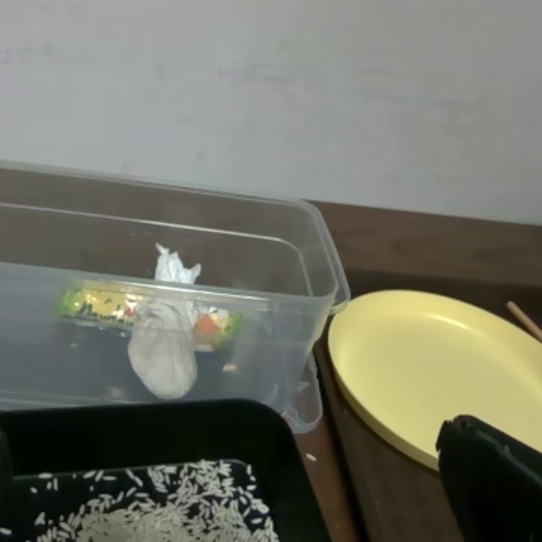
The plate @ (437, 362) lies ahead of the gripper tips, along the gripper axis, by 23.7 cm.
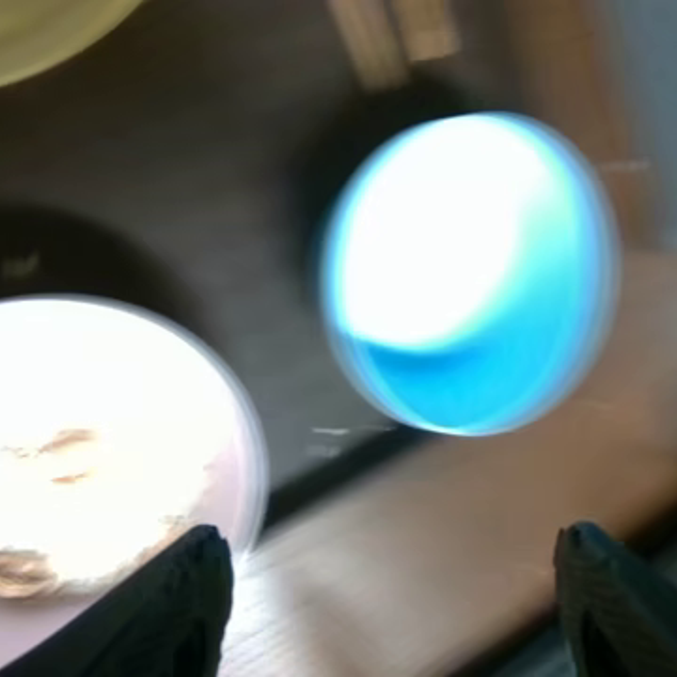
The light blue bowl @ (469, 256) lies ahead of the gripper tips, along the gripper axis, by 18.9 cm.
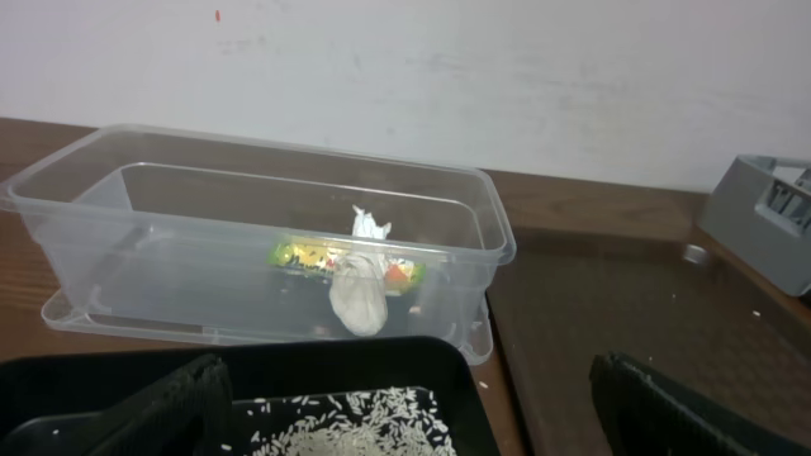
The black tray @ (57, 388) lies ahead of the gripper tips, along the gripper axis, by 9.3 cm.
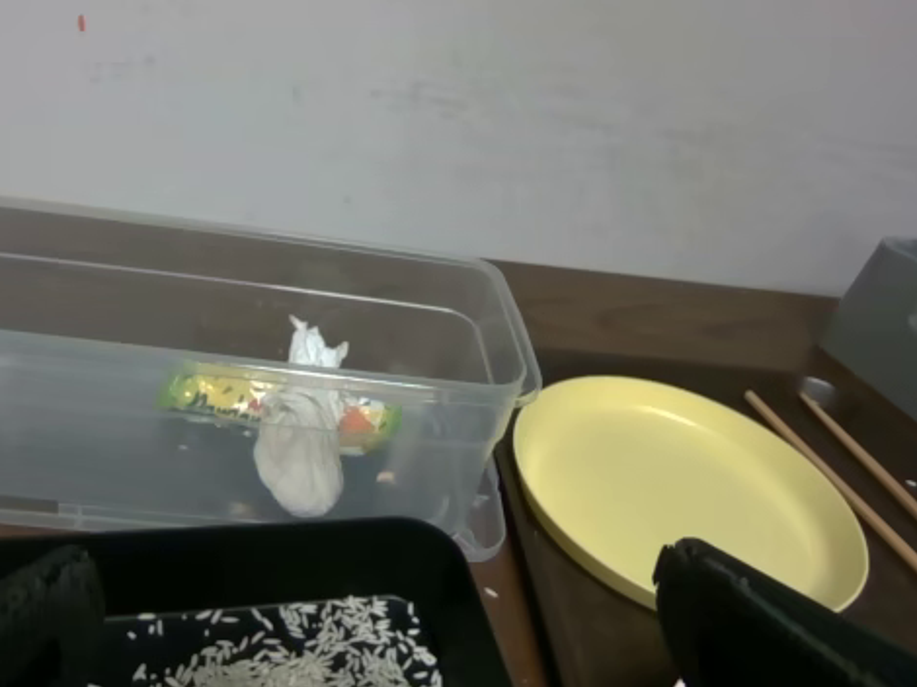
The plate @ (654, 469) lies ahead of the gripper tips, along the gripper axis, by 23.7 cm.
